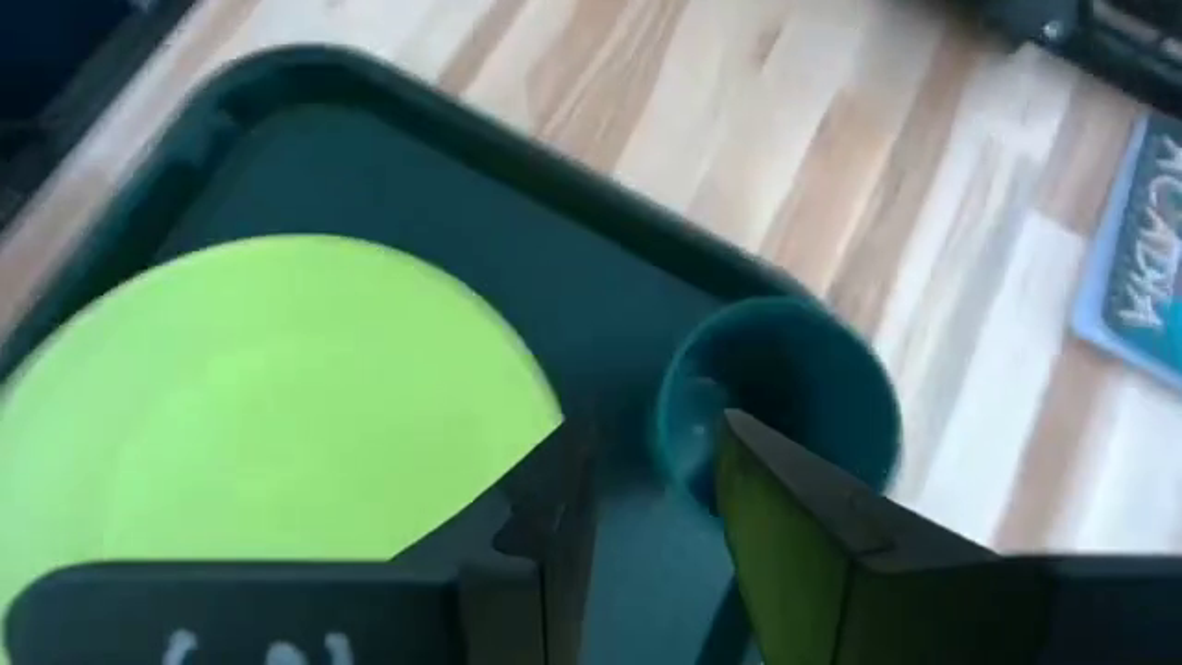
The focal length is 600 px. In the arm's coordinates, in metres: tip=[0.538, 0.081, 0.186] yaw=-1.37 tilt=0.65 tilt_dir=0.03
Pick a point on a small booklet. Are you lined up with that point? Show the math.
Small booklet: pixel (1136, 278)
Spot straight below the gripper: (570, 483)
Offset right in the image ≈ 0.332 m
Offset up in the image ≈ 0.118 m
Image right, in the arm's axes = (cos(yaw), sin(yaw)) = (cos(-1.37), sin(-1.37)) = (0.199, -0.980)
Image up, in the arm's axes = (-sin(yaw), cos(yaw)) = (0.980, 0.199)
Move = offset right × image right + offset up × image up = 0.332 × (0.199, -0.980) + 0.118 × (0.980, 0.199) = (0.182, -0.302) m
Target = tip + move = (0.538, 0.081) + (0.182, -0.302) = (0.720, -0.221) m
Length of the move = √(0.182² + (-0.302)²) = 0.353 m
Lined up (within 0.02 m)? 0.353 ≥ 0.02, so no
